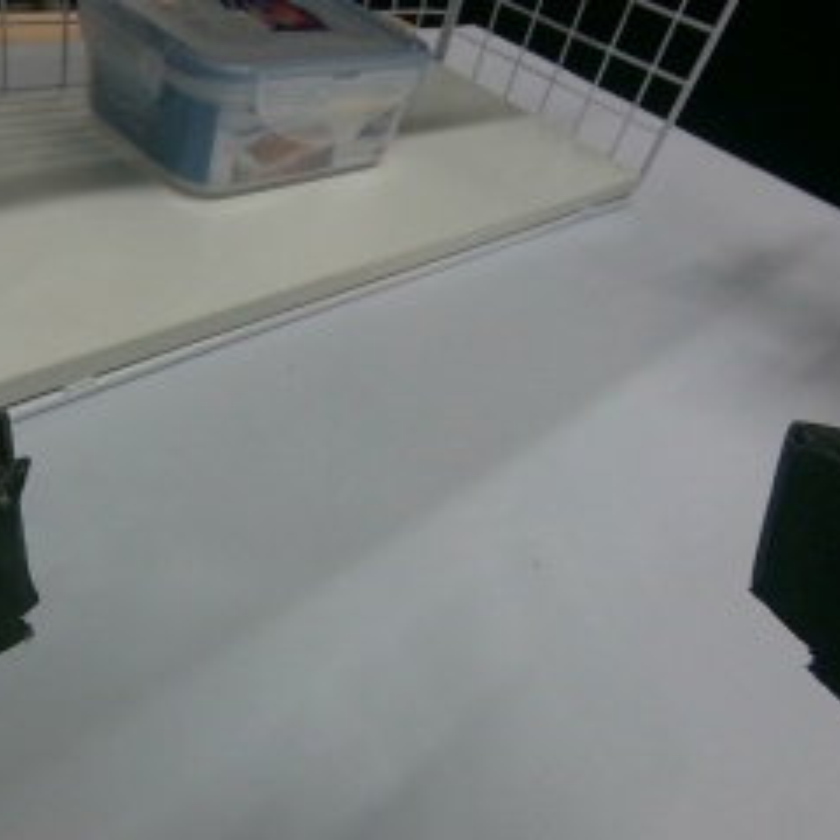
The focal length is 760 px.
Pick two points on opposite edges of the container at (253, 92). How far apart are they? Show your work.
Real size ~ 12.6 cm
Opposite edges: (89, 98), (407, 98)
Apparent size = 407 - 89 = 318 px
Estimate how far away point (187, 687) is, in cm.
16.0
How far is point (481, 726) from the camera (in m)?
0.169
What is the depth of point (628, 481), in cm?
24.4
